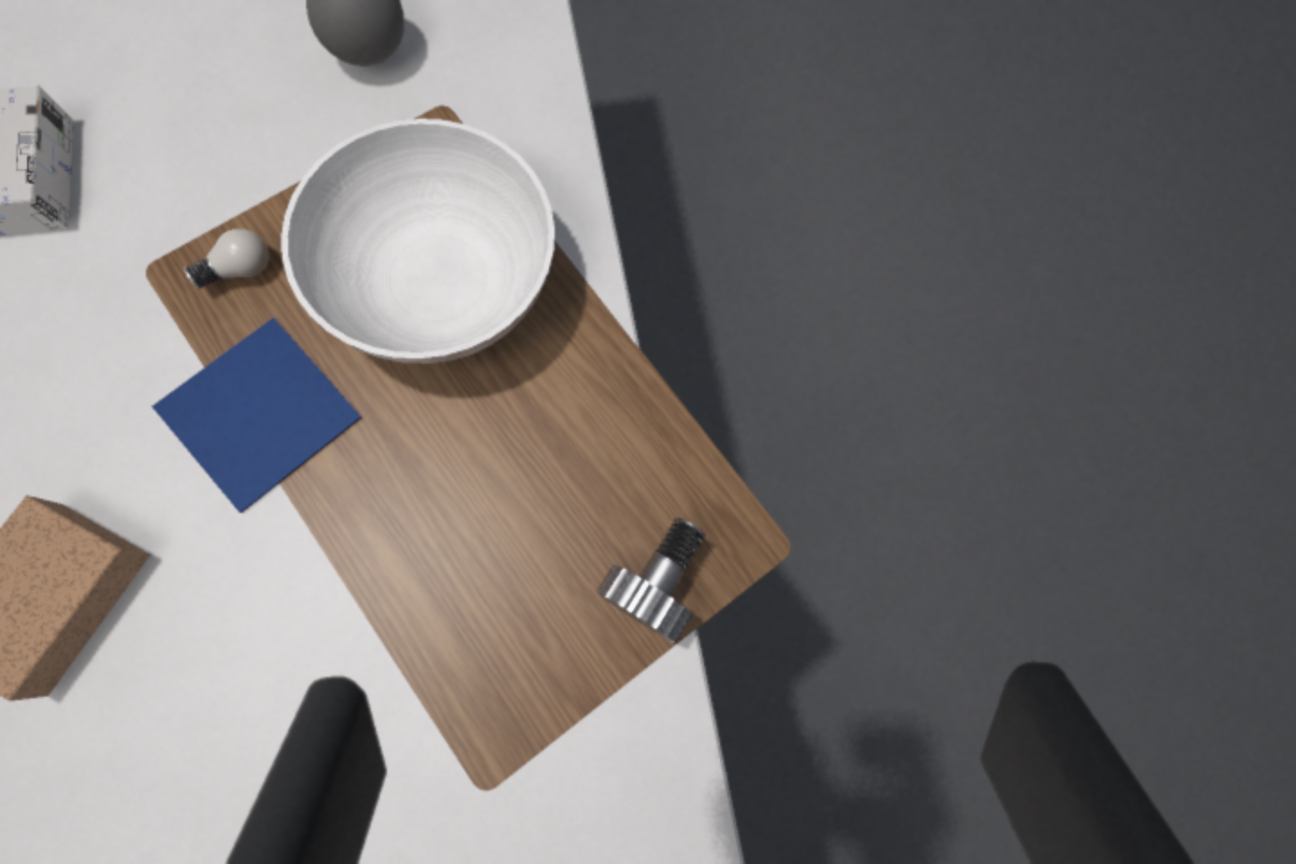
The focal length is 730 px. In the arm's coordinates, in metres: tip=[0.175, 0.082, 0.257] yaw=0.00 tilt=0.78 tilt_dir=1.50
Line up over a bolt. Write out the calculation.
Bolt: pixel (656, 584)
Spot straight below the gripper: (608, 651)
Offset right in the picture: about 0.023 m
Offset up in the picture: about 0.033 m
Picture right, in the arm's axes = (cos(yaw), sin(yaw)) = (cos(0.00), sin(0.00)) = (1.000, 0.000)
Picture up, in the arm's axes = (-sin(yaw), cos(yaw)) = (0.000, 1.000)
Move = offset right * picture right + offset up * picture up = 0.023 * (1.000, 0.000) + 0.033 * (0.000, 1.000) = (0.023, 0.033) m
Target = tip + move = (0.175, 0.082) + (0.023, 0.033) = (0.198, 0.115) m
Length of the move = sqrt(0.023^2 + 0.033^2) = 0.040 m
Already lined up (within 0.02 m)? 0.040 >= 0.02, so no
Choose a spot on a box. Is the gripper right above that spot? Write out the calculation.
Box: pixel (31, 600)
Spot straight below the gripper: (608, 651)
Offset right in the picture: about -0.279 m
Offset up in the picture: about 0.031 m
Picture right, in the arm's axes = (cos(yaw), sin(yaw)) = (cos(0.00), sin(0.00)) = (1.000, 0.000)
Picture up, in the arm's axes = (-sin(yaw), cos(yaw)) = (0.000, 1.000)
Move = offset right * picture right + offset up * picture up = -0.279 * (1.000, 0.000) + 0.031 * (0.000, 1.000) = (-0.279, 0.031) m
Target = tip + move = (0.175, 0.082) + (-0.279, 0.031) = (-0.104, 0.113) m
Length of the move = sqrt((-0.279)^2 + 0.031^2) = 0.281 m
Lined up (within 0.02 m)? 0.281 >= 0.02, so no
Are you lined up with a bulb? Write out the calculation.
Bulb: pixel (231, 258)
Spot straight below the gripper: (608, 651)
Offset right in the picture: about -0.210 m
Offset up in the picture: about 0.216 m
Picture right, in the arm's axes = (cos(yaw), sin(yaw)) = (cos(0.00), sin(0.00)) = (1.000, 0.000)
Picture up, in the arm's axes = (-sin(yaw), cos(yaw)) = (0.000, 1.000)
Move = offset right * picture right + offset up * picture up = -0.210 * (1.000, 0.000) + 0.216 * (0.000, 1.000) = (-0.210, 0.216) m
Target = tip + move = (0.175, 0.082) + (-0.210, 0.216) = (-0.035, 0.298) m
Length of the move = sqrt((-0.210)^2 + 0.216^2) = 0.301 m
Lined up (within 0.02 m)? 0.301 >= 0.02, so no
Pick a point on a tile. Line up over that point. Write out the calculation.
Tile: pixel (256, 414)
Spot straight below the gripper: (608, 651)
Offset right in the picture: about -0.195 m
Offset up in the picture: about 0.131 m
Picture right, in the arm's axes = (cos(yaw), sin(yaw)) = (cos(0.00), sin(0.00)) = (1.000, 0.000)
Picture up, in the arm's axes = (-sin(yaw), cos(yaw)) = (0.000, 1.000)
Move = offset right * picture right + offset up * picture up = -0.195 * (1.000, 0.000) + 0.131 * (0.000, 1.000) = (-0.195, 0.131) m
Target = tip + move = (0.175, 0.082) + (-0.195, 0.131) = (-0.020, 0.213) m
Length of the move = sqrt((-0.195)^2 + 0.131^2) = 0.235 m
Already lined up (within 0.02 m)? 0.235 >= 0.02, so no
